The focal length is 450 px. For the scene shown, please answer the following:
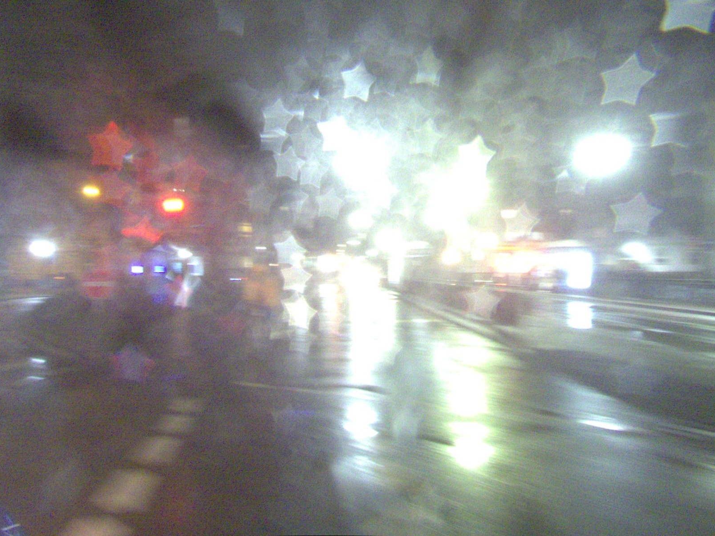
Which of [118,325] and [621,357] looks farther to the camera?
[118,325]

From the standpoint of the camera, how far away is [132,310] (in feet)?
32.6

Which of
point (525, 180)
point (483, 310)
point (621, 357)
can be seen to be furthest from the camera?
point (525, 180)

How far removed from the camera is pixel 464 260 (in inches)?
2746

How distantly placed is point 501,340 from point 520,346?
0.61 meters

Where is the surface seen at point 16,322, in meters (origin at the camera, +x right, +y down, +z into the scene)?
(-10.58, 1.66, 13.19)

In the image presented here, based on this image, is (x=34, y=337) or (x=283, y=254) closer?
(x=34, y=337)

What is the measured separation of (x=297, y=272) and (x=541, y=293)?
3993 centimetres

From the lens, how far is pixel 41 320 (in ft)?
35.8

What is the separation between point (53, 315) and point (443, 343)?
840cm

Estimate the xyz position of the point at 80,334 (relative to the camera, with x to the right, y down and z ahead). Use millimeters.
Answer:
(-5781, 1350, 8951)

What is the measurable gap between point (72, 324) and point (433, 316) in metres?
10.1

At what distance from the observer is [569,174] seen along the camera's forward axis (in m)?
56.7

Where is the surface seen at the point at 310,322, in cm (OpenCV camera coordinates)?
(-142, 160, 1344)

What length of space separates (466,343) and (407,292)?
14.3m

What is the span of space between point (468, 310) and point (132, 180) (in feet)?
51.6

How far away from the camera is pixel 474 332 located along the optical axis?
10.3m

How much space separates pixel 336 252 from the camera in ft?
243

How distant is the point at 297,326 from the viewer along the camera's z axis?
41.3 feet

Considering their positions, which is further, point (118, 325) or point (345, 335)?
point (345, 335)

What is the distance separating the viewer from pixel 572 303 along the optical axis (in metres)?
21.2

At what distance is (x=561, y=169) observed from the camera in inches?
2039

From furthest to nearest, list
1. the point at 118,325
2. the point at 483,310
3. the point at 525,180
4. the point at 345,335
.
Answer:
the point at 525,180
the point at 483,310
the point at 345,335
the point at 118,325
